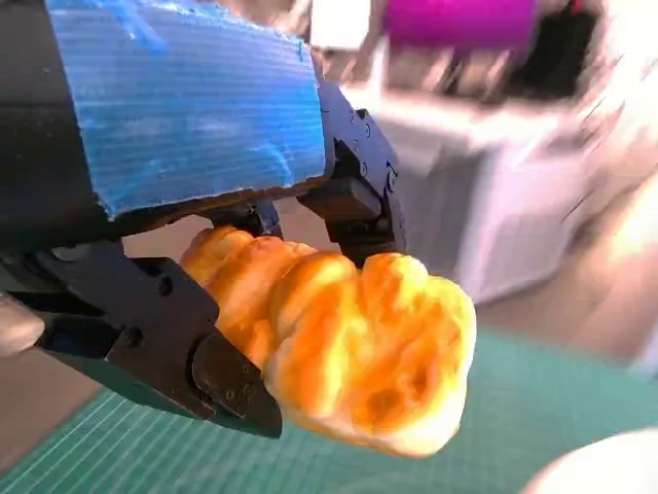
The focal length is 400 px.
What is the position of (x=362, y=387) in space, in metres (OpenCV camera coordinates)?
(0.009, 0.035, 0.101)

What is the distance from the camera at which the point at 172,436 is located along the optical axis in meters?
0.247

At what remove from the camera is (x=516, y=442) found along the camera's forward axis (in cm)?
26.6

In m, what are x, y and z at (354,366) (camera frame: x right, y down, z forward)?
(0.007, 0.030, 0.103)

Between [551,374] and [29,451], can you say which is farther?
[551,374]

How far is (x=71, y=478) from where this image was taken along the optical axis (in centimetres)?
21.8

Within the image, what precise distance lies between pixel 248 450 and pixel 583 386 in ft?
0.862

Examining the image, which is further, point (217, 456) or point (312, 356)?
point (217, 456)

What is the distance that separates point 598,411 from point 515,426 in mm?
72

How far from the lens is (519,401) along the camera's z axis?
0.982 ft

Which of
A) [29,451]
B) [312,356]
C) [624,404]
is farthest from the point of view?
[624,404]

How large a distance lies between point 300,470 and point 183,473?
0.067 m

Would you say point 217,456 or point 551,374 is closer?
point 217,456

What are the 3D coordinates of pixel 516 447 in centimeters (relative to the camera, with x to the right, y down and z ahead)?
(12.4, 13.0, 26.2)

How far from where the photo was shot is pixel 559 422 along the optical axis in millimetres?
283

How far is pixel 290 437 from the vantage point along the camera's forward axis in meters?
0.255

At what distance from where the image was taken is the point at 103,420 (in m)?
0.253

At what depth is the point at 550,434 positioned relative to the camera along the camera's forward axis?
0.895 feet

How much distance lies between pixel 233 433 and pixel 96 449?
79 mm

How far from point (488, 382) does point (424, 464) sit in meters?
0.100

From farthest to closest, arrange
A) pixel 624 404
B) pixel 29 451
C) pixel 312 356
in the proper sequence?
1. pixel 624 404
2. pixel 29 451
3. pixel 312 356

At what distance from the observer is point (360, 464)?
0.796 ft

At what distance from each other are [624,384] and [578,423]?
0.075 meters
